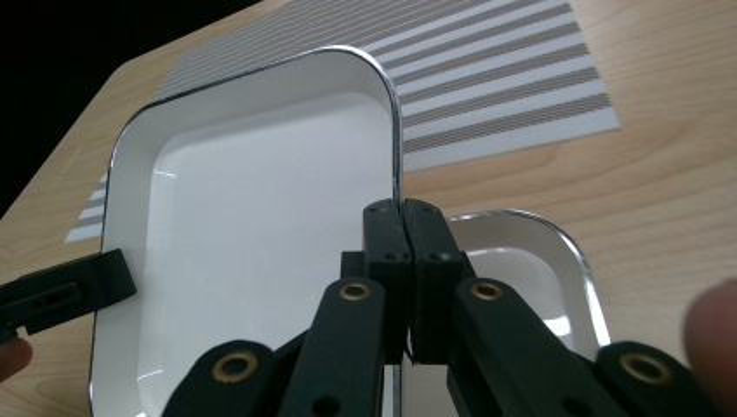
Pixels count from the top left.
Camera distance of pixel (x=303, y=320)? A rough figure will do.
Approximately 0.14m
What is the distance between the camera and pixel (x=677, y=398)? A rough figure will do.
Approximately 0.05m
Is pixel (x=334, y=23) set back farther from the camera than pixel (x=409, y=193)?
Yes
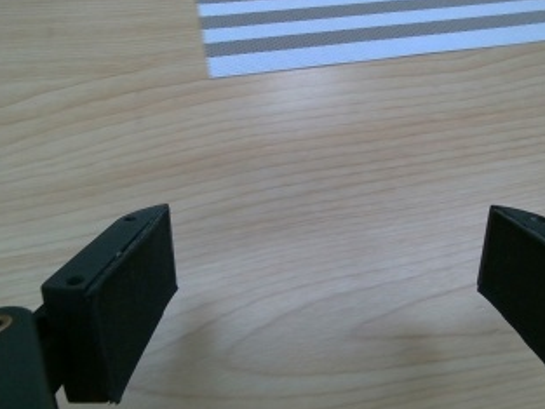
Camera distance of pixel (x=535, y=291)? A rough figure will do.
Approximately 0.07m
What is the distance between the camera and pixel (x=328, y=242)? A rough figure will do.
Approximately 0.13m
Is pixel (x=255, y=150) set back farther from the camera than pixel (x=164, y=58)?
No
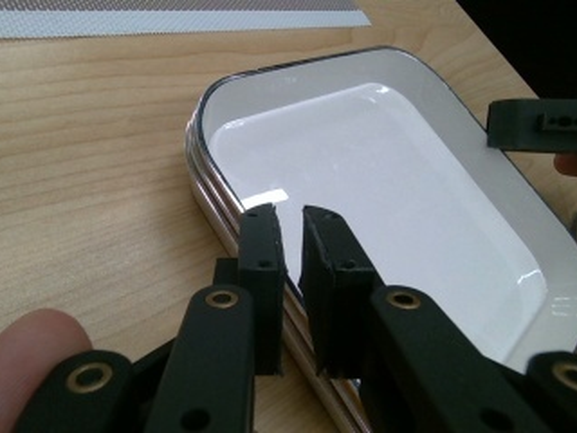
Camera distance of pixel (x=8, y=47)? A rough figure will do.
Approximately 0.13m
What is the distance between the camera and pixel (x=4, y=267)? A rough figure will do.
Approximately 0.10m
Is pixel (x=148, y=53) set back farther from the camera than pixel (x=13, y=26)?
Yes
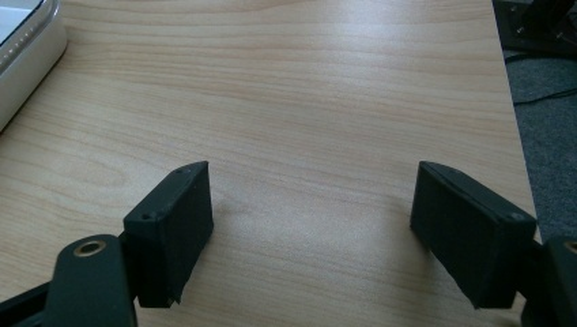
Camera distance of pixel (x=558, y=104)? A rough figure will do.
Approximately 1.07m
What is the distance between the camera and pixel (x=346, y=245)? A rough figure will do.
Approximately 0.10m
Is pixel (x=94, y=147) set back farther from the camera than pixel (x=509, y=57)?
No
